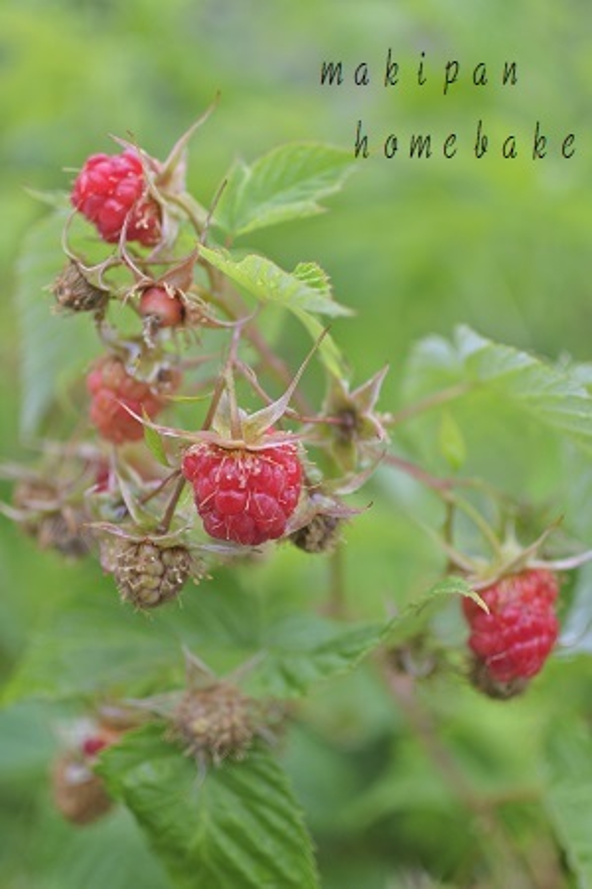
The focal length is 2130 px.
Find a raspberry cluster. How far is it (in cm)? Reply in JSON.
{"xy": [514, 627], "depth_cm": 28.6}
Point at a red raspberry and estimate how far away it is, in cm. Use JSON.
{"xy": [245, 490], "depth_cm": 25.6}
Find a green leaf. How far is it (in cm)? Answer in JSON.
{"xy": [46, 326], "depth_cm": 34.6}
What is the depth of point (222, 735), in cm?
29.6
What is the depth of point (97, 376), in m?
0.287
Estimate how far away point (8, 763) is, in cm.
39.3
